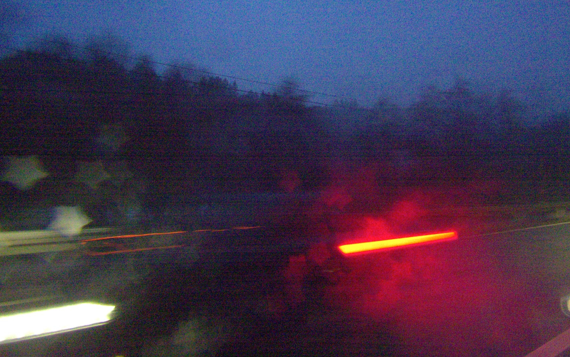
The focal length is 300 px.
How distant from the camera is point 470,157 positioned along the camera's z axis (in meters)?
43.4

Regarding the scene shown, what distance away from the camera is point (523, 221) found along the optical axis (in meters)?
10.4

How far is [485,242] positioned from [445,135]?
106 feet

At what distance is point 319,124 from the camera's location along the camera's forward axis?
108 feet

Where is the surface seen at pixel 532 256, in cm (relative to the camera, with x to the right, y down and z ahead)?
(485, 146, 579)

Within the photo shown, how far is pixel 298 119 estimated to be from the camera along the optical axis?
88.0 feet

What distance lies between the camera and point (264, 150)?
2889 centimetres

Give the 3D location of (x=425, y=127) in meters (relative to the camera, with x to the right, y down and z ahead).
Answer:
(18.11, -6.32, 38.42)

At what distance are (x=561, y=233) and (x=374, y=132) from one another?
158 feet

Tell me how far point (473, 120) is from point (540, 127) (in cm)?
1426

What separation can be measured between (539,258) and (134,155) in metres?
24.6

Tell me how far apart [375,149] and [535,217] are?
29430 mm

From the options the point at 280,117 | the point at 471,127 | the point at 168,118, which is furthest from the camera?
the point at 471,127

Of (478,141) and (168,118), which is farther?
(478,141)

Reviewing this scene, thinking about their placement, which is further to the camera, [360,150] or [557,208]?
[360,150]

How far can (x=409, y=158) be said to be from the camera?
4281 centimetres

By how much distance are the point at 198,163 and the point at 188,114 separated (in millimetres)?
6101

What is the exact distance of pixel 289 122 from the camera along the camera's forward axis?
2780 cm

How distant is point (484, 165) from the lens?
1805 inches

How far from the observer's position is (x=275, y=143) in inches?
1105

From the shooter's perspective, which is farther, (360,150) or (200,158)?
(360,150)

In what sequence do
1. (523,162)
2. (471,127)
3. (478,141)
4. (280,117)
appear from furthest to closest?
1. (523,162)
2. (471,127)
3. (478,141)
4. (280,117)

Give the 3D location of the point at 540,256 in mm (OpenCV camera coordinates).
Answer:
(5031, 1468, 5815)
